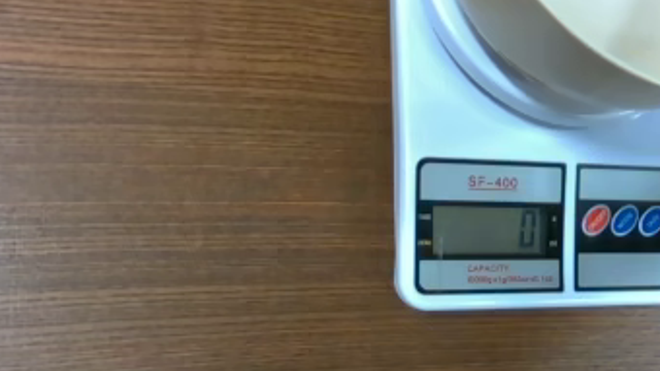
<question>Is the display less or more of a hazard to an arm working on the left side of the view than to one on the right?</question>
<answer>less</answer>
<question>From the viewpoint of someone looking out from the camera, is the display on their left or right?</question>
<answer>right</answer>
